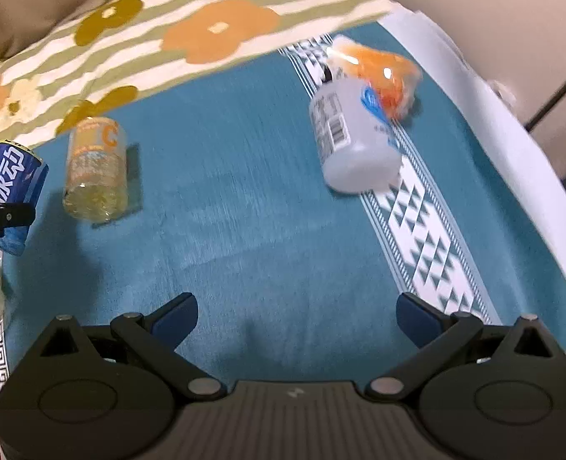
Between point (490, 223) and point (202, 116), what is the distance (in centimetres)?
28.8

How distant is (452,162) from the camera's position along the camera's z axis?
25.1 centimetres

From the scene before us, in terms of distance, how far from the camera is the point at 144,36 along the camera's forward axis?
641mm

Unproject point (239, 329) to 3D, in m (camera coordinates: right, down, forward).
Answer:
(-0.032, 0.071, 0.214)

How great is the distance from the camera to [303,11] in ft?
2.03

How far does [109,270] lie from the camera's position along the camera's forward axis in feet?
0.78

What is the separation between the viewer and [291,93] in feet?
0.95

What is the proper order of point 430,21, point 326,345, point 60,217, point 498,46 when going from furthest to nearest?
point 498,46 > point 430,21 > point 60,217 > point 326,345

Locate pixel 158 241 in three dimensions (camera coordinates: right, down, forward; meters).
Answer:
(-0.103, 0.010, 0.243)

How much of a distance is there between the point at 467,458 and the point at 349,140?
192mm

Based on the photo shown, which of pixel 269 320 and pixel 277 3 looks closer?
pixel 269 320

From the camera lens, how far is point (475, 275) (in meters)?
0.21

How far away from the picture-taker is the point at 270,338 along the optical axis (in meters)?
0.21

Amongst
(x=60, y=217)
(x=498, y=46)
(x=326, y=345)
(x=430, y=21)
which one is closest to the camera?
(x=326, y=345)

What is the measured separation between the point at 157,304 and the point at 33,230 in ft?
0.60

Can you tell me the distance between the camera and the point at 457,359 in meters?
0.07

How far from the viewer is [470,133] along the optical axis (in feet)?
0.84

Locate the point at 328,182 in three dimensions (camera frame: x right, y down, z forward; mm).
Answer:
(34, -35, 226)

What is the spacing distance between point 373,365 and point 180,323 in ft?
0.48

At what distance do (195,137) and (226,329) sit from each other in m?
0.18

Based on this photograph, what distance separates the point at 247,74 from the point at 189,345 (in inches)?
10.71

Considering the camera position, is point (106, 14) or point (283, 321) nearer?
point (283, 321)

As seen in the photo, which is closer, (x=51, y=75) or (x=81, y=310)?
(x=81, y=310)
